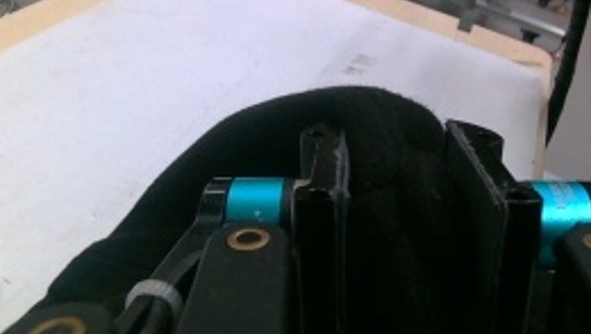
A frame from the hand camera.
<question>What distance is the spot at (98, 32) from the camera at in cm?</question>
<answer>Approx. 53.4 cm</answer>
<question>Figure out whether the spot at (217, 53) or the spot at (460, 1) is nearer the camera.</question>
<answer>The spot at (217, 53)</answer>
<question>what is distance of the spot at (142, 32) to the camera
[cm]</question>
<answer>Approx. 54.5 cm</answer>
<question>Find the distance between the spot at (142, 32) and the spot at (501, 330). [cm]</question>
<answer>Approx. 53.4 cm</answer>
